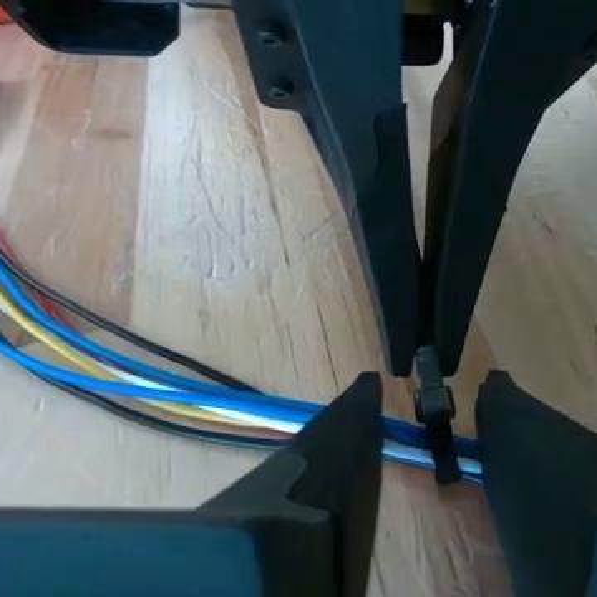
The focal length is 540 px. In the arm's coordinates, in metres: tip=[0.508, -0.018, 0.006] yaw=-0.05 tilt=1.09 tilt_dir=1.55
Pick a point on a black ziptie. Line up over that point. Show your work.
Black ziptie: at (433, 412)
Where the gripper would land: (425, 396)
Gap right in the picture ≈ 0.001 m
Gap up in the picture ≈ -0.006 m
Picture right, in the arm's axes = (cos(yaw), sin(yaw)) = (cos(-0.05), sin(-0.05)) = (0.999, -0.050)
Picture up, in the arm's axes = (-sin(yaw), cos(yaw)) = (0.050, 0.999)
Move = gap right · picture right + gap up · picture up = 0.001 · (0.999, -0.050) + (-0.006) · (0.050, 0.999) = (0.001, -0.006) m
Target = tip + move = (0.508, -0.018) + (0.001, -0.006) = (0.509, -0.024) m
Length of the move = √(0.001² + (-0.006)²) = 0.006 m
Lined up already (within 0.02 m)? 0.006 < 0.02, so yes
